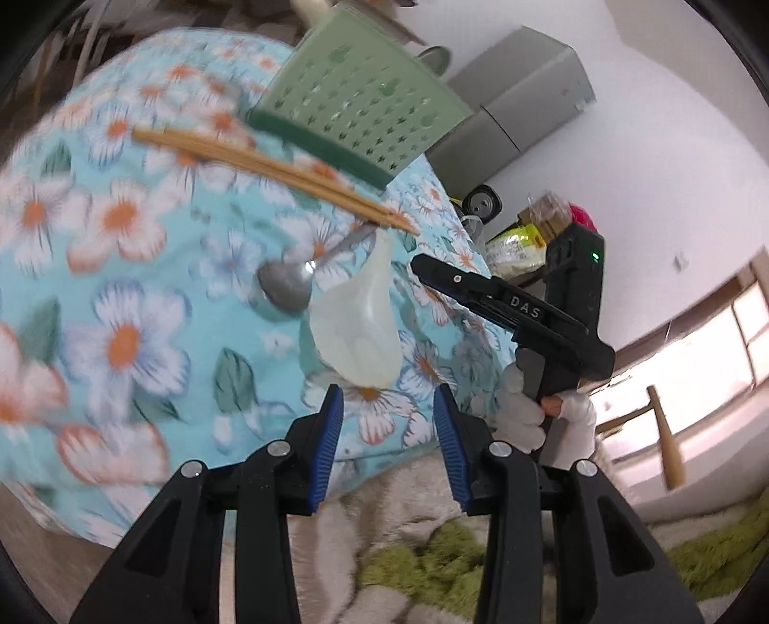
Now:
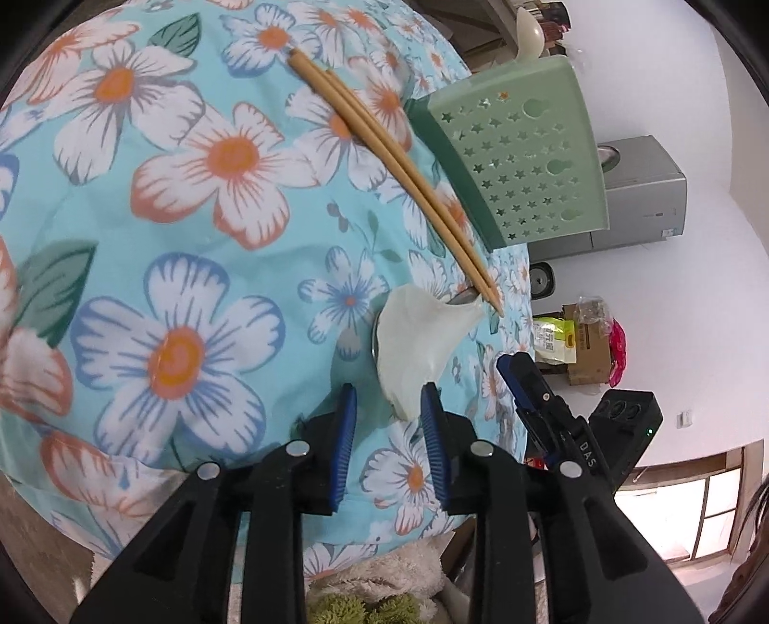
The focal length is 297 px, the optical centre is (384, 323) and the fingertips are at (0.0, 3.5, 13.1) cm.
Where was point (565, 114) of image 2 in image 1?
[366, 45]
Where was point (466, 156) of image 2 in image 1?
[312, 124]
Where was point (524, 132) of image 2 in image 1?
[343, 78]
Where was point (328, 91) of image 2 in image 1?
[170, 140]
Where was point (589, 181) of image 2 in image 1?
[424, 84]
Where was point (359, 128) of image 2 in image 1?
[201, 153]
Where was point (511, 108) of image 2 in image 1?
[321, 67]
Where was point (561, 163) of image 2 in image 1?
[389, 84]
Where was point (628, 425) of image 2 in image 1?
[570, 262]
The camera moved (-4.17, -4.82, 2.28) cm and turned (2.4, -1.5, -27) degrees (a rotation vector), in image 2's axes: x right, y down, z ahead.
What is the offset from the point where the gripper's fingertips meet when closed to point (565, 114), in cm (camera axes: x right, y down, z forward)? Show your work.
Same point in image 1: (366, 45)
Lens distortion: too large to triangulate
Depth ≈ 14.9 cm
Right of the camera ≈ 13.7 cm
Down from the camera ≈ -15.8 cm
From the fingertips = (right, down, depth) − fingertips = (13.7, -15.8, 14.9) − (0.0, 3.5, 13.1) = (13.7, -19.3, 1.8) cm
Between the fingers? no
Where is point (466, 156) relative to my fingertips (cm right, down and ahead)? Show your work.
Same point in image 1: (312, 124)
Lens distortion: too large to triangulate
Depth ≈ 21.7 cm
Right of the camera ≈ 7.0 cm
Down from the camera ≈ -14.2 cm
From the fingertips = (right, down, depth) − fingertips = (7.0, -14.2, 21.7) − (0.0, 3.5, 13.1) = (7.0, -17.7, 8.6) cm
Between the fingers? no
